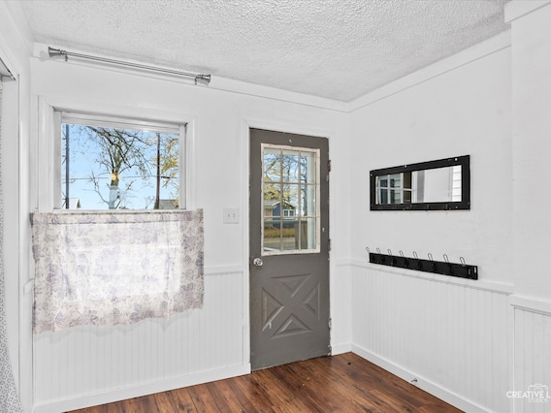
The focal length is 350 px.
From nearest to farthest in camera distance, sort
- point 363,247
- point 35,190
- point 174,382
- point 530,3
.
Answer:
point 530,3 < point 35,190 < point 174,382 < point 363,247

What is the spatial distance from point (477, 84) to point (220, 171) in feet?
6.50

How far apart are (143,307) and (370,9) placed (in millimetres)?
2463

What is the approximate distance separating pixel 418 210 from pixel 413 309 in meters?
0.80

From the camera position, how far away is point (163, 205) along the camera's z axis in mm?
2790

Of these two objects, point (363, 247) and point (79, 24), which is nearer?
point (79, 24)

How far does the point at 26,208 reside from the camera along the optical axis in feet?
7.02

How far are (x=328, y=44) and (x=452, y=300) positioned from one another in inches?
78.6

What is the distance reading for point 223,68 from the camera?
2739mm

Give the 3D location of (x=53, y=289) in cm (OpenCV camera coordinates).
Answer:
(-148, 55, 229)

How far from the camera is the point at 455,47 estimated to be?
2.45 m

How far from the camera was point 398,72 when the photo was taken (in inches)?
112

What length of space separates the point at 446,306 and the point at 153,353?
221cm

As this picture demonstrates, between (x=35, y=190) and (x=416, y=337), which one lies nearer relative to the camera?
(x=35, y=190)

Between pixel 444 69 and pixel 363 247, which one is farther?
pixel 363 247

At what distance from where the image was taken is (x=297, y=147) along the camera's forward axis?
3277mm

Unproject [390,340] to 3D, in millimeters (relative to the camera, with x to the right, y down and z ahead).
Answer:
(996, 1164, 3029)

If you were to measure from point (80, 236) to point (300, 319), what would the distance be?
1995 mm

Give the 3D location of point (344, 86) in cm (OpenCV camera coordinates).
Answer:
(63, -108, 315)

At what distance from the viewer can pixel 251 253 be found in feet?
9.98

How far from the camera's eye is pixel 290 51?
2.46 m

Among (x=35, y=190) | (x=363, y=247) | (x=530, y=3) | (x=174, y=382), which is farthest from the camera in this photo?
(x=363, y=247)

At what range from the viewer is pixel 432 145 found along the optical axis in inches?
106
